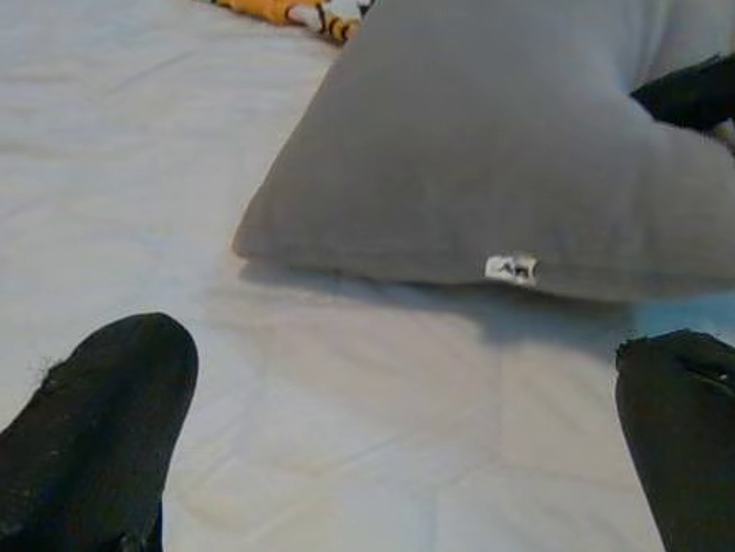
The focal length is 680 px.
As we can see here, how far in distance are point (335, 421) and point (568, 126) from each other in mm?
173

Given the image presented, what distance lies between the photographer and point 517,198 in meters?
0.31

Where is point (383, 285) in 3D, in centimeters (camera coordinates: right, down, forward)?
(0.9, 0.7, 39.8)

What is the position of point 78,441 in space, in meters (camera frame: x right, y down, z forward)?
(-0.028, 0.016, 0.066)

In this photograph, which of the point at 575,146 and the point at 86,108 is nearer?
the point at 575,146

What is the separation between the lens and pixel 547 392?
1.113 ft

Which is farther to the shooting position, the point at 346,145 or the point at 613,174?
the point at 346,145

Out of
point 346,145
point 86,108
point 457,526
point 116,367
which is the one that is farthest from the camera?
point 86,108

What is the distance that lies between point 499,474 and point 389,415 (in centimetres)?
5.9

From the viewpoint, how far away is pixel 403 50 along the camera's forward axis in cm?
35.2

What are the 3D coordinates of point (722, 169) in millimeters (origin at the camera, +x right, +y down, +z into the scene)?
(146, -43, 286)

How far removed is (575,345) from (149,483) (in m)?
0.31

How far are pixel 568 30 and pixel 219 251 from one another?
9.28 inches

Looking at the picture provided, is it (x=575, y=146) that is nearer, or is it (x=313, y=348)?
(x=575, y=146)

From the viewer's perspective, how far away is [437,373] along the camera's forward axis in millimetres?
349

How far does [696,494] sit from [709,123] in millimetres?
267

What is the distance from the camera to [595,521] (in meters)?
0.29

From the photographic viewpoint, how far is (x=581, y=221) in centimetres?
30.2

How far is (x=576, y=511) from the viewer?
0.30 metres

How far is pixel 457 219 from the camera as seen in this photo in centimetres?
32.5

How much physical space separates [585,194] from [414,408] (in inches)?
5.03

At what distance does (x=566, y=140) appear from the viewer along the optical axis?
0.30 m

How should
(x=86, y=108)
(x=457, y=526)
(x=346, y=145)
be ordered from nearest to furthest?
(x=457, y=526), (x=346, y=145), (x=86, y=108)
